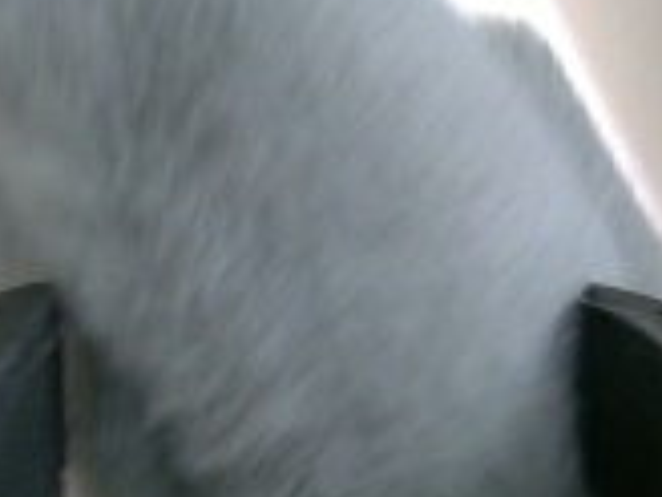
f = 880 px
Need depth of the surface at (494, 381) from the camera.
approx. 0.096 metres
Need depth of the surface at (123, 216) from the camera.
approx. 0.096 metres
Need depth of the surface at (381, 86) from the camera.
approx. 0.099 metres
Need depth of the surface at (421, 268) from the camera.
approx. 0.096 metres
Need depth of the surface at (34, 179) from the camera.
approx. 0.101 metres
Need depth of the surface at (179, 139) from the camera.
approx. 0.096 metres
